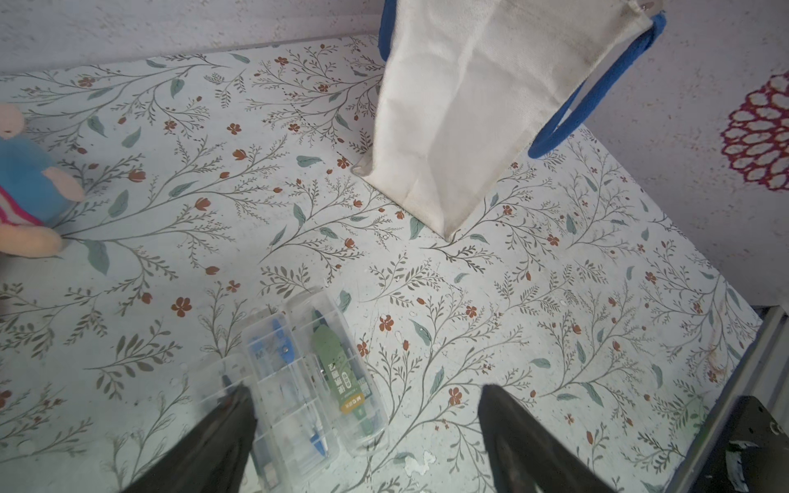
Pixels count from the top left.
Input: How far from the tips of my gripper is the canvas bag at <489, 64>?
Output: 0.226 m
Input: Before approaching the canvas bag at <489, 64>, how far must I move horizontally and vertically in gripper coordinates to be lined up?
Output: 0.086 m to the right, 0.107 m up
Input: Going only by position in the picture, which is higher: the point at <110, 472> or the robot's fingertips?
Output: the robot's fingertips
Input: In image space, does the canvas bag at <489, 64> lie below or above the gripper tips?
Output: above
